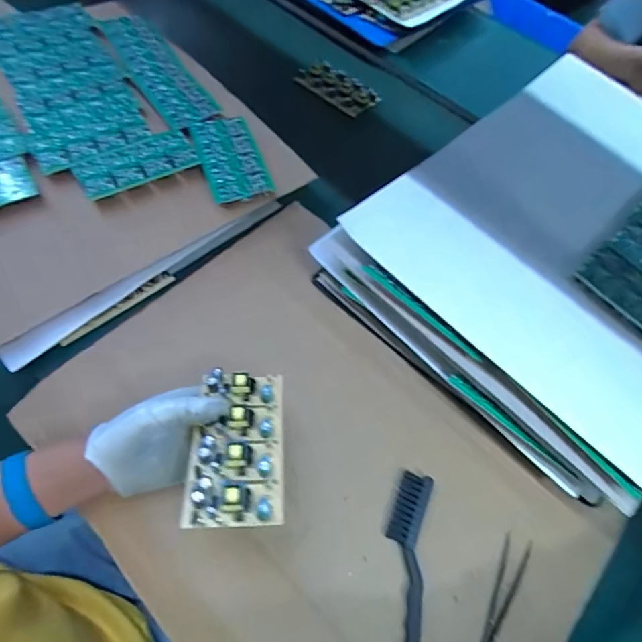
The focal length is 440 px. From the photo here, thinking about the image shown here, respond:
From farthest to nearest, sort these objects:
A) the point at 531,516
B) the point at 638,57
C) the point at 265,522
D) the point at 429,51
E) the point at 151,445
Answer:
the point at 429,51
the point at 638,57
the point at 531,516
the point at 151,445
the point at 265,522

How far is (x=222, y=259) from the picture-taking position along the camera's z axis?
54.2 cm

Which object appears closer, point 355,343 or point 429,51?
point 355,343

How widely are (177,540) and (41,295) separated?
34.9cm

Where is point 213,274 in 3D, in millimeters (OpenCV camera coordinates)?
(-132, -57, 539)

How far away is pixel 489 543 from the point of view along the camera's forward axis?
1.332 feet

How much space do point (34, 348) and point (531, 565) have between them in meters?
0.518

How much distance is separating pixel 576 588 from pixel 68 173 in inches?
27.04

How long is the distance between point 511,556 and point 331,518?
0.549 feet

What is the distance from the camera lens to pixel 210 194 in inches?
21.06

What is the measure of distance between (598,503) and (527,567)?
9.7 centimetres

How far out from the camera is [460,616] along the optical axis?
1.236 feet

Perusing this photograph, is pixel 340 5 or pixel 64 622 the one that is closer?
pixel 64 622

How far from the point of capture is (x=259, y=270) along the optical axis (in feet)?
1.784

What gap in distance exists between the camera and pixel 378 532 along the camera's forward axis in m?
0.404

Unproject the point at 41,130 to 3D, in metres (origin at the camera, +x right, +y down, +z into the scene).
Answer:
(-0.354, -0.242, 0.557)

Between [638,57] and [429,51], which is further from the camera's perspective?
[429,51]

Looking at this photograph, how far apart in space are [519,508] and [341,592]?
185mm

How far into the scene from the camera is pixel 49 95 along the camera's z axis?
1.924ft

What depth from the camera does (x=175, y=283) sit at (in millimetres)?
532

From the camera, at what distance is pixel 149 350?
1.610 feet

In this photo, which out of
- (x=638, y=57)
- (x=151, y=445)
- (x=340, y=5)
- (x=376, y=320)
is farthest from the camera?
(x=340, y=5)

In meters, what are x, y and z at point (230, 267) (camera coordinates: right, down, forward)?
(-0.111, -0.066, 0.542)
